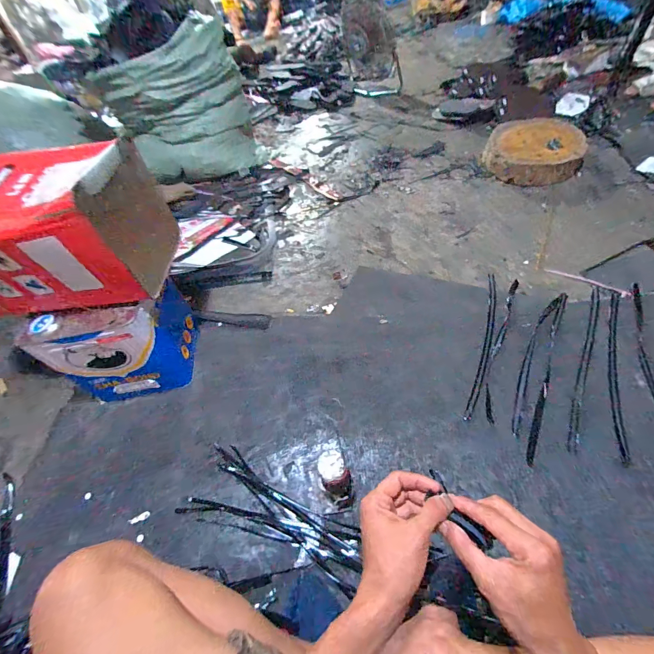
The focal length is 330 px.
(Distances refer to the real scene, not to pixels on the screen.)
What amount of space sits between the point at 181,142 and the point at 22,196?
95.8cm

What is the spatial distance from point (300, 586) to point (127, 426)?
50.4cm

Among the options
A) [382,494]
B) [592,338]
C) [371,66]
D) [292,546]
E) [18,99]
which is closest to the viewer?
[382,494]

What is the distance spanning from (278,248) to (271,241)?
4.9 cm

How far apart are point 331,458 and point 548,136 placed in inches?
54.15

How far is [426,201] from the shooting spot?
1239mm

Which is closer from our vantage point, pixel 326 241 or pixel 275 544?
pixel 275 544

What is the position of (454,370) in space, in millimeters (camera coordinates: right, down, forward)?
(315, 105, 791)

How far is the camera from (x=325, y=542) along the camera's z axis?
61.9cm

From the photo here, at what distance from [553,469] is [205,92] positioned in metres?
1.645

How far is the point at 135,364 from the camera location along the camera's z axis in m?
0.724

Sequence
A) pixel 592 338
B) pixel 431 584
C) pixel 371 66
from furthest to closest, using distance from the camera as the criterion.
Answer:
1. pixel 371 66
2. pixel 592 338
3. pixel 431 584

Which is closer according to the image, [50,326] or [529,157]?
[50,326]

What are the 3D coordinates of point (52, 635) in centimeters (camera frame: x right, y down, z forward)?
(-27.9, 31.5, 34.8)

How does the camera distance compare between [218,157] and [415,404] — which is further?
[218,157]

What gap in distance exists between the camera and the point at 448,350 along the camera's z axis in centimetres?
82.4

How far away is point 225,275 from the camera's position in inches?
41.08

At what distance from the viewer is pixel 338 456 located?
559 millimetres

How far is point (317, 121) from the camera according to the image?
1.829 metres

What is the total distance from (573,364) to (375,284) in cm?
54.4

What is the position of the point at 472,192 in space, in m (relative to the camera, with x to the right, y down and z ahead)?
(0.558, -0.513, 1.221)

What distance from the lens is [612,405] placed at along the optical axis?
0.663 m

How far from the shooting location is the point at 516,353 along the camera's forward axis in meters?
0.775
